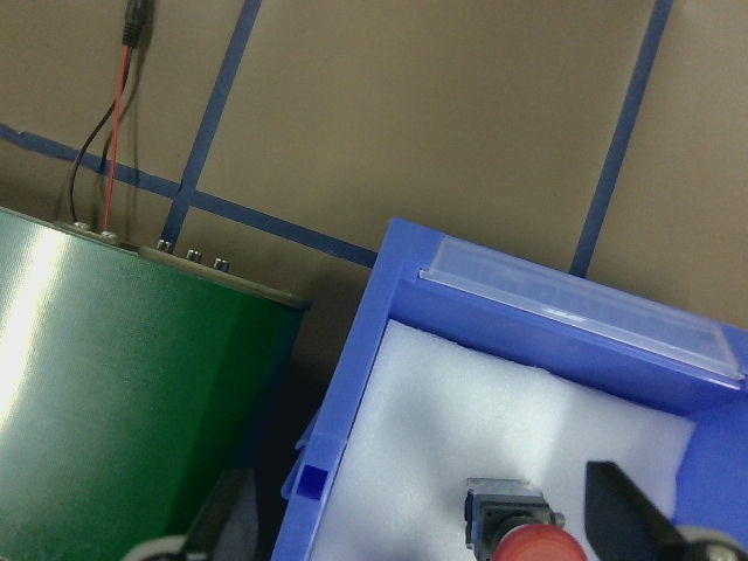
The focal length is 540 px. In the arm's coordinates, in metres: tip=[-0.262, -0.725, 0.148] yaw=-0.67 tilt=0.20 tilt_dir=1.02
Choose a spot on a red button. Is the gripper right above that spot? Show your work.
Red button: pixel (533, 542)
Where the gripper would land: (407, 418)
Offset right in the picture ≈ 0.047 m
Offset up in the picture ≈ -0.038 m
Picture right, in the arm's axes = (cos(yaw), sin(yaw)) = (cos(-0.67), sin(-0.67)) = (0.784, -0.621)
Picture up, in the arm's axes = (-sin(yaw), cos(yaw)) = (0.621, 0.784)
Move = offset right * picture right + offset up * picture up = 0.047 * (0.784, -0.621) + (-0.038) * (0.621, 0.784) = (0.013, -0.059) m
Target = tip + move = (-0.262, -0.725) + (0.013, -0.059) = (-0.249, -0.784) m
Length of the move = sqrt(0.013^2 + (-0.059)^2) = 0.060 m
Lined up (within 0.02 m)? 0.060 >= 0.02, so no
